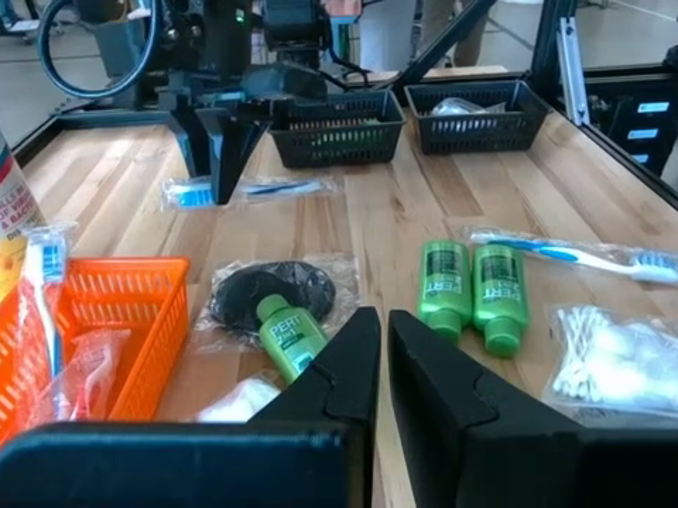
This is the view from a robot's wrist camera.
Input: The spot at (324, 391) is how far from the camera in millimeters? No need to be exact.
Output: 66
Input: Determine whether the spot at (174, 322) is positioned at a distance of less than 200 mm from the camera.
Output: No
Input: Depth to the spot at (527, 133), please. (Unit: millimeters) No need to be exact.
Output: 531
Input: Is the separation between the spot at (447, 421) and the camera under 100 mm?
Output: Yes
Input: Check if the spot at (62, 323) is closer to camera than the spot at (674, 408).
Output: No
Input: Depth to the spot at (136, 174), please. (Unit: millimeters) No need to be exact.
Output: 553
